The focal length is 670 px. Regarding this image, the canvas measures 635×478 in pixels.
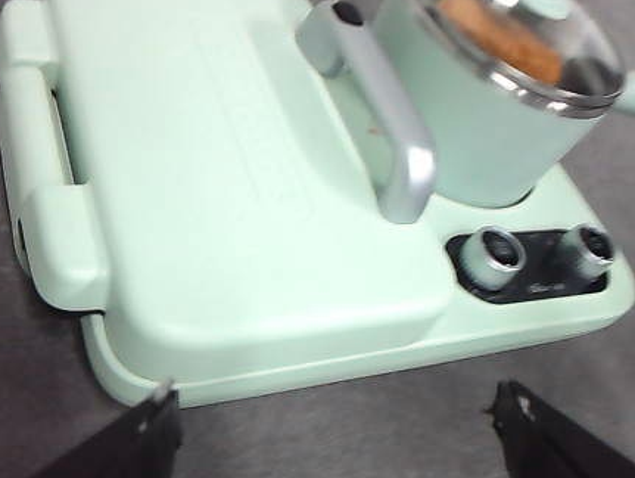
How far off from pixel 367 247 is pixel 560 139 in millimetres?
151

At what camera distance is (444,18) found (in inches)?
14.42

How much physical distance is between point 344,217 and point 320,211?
1.2cm

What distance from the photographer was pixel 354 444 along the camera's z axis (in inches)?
13.81

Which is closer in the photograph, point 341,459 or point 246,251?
point 246,251

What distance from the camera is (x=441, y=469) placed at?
1.184ft

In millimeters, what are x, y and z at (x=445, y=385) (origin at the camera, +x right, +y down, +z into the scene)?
(77, 88, 399)

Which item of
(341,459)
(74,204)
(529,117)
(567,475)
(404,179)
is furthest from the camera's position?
(529,117)

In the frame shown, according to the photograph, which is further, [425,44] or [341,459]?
[425,44]

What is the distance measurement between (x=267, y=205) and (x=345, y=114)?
89 millimetres

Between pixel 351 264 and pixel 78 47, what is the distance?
0.168 metres

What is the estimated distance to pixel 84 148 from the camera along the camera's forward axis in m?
0.298

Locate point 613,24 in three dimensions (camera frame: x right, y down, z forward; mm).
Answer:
(401, -291, 901)

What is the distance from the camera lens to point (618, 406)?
1.455 feet

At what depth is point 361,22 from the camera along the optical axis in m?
0.369

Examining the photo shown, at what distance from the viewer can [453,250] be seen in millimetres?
385

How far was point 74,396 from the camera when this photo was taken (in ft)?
1.025

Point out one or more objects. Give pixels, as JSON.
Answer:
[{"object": "potato", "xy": [500, 36]}]
